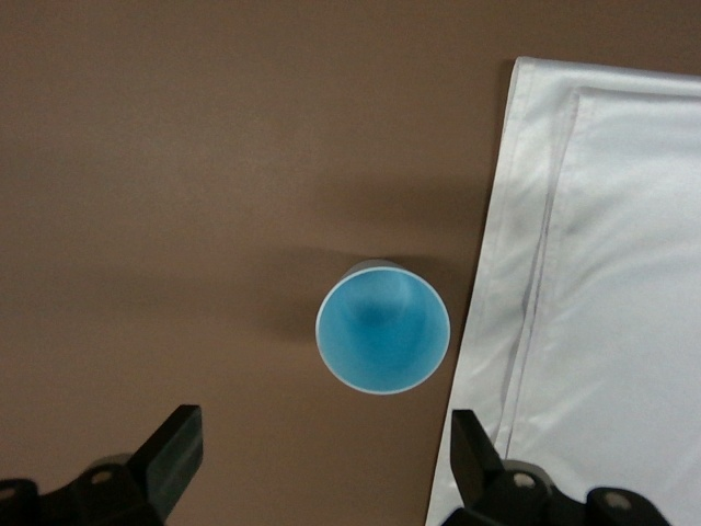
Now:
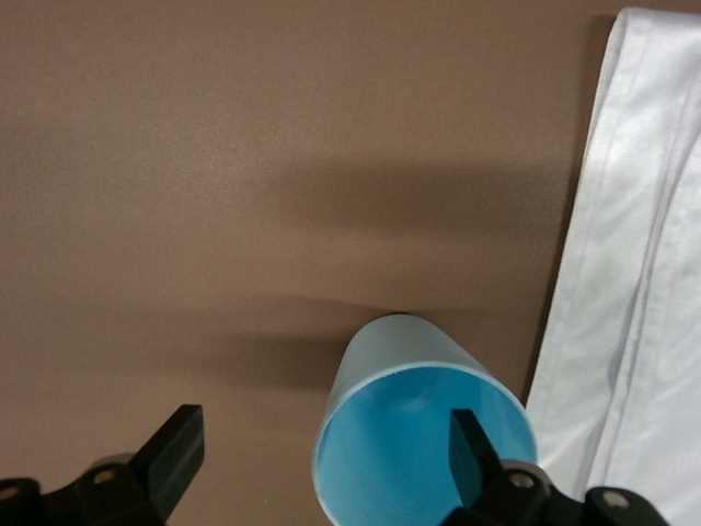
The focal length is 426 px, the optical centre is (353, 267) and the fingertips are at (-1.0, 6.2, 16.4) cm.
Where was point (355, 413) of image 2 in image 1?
[342, 320]
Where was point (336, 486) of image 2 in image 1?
[331, 350]
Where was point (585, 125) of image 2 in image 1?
[499, 130]
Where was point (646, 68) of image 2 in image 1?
[533, 95]
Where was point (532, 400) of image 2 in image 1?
[469, 321]
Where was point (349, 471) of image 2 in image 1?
[339, 349]
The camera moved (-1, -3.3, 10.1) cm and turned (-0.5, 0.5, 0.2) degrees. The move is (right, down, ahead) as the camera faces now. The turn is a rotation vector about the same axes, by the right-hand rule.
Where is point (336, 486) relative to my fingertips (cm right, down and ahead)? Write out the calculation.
Same point in image 1: (331, 350)
Lens distortion: small
Without the rotation = (331, 350) rotated by (0.5, -0.5, -0.2) degrees = (328, 346)
Disparity in y = 346 - 486 = -140 px
Pixels from centre = 346 - 267 = 79 px
Depth = (focal length * move down - pixels from centre * move ahead) / disparity = (426 * (-3.3) - 79 * 10.1) / (-140) = (-1405.8 - 797.9) / (-140) = -2203.7 / (-140) = 15.7 cm
Right of the camera = (x - centre x) * depth / focal length = (336 - 353) * 15.7 / 426 = -0.6 cm
Down from the camera = (y - centre y) * depth / focal length = (486 - 267) * 15.7 / 426 = 8.1 cm
Offset = (right, down, depth) - fingertips = (-0.6, 8.1, 15.7) - (-1.0, 6.2, 16.4) = (0.4, 1.9, -0.7) cm
Between the fingers? no
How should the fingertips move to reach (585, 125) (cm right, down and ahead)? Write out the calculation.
Same point in image 1: (499, 130)
Lens distortion: small
Without the rotation = (499, 130) rotated by (0.5, -0.5, -0.2) degrees = (495, 126)
Disparity in x = 495 - 585 = -90 px
Pixels from centre = 495 - 353 = 142 px
Depth = (focal length * move right - pixels from centre * move ahead) / disparity = (426 * (-1) - 142 * 10.1) / (-90) = (-426 - 1434.2) / (-90) = -1860.2 / (-90) = 20.7 cm
Right of the camera ≈ 11.4 cm
Down from the camera ≈ -7.0 cm
Offset = (right, down, depth) - fingertips = (11.4, -7.0, 20.7) - (-1.0, 6.2, 16.4) = (12.4, -13.2, 4.3) cm
Between the fingers? no
